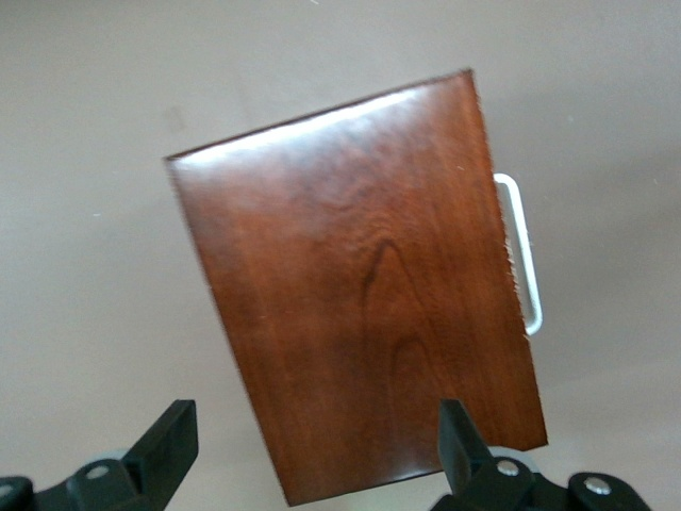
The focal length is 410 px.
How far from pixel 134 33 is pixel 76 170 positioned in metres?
0.192

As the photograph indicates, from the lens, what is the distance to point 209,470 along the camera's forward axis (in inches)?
24.64

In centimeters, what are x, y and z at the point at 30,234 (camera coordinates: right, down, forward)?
(-42.9, -3.5, 55.9)

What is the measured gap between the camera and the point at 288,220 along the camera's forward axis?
343 mm

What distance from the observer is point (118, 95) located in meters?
0.523

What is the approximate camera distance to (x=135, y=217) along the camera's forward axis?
553mm

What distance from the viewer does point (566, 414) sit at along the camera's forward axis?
605mm

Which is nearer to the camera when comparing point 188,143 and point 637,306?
point 188,143

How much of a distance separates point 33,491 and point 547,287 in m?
0.587

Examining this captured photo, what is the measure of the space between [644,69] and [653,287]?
287 mm

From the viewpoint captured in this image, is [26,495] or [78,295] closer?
[26,495]

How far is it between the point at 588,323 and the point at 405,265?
38.1cm

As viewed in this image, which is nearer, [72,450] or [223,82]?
[223,82]

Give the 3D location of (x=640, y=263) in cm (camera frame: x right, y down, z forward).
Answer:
(40.5, 0.5, 55.9)

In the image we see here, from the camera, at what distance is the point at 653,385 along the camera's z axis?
594 millimetres

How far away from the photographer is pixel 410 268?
35.0 cm

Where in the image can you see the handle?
[520,254]

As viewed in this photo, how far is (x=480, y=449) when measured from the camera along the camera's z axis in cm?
11.6
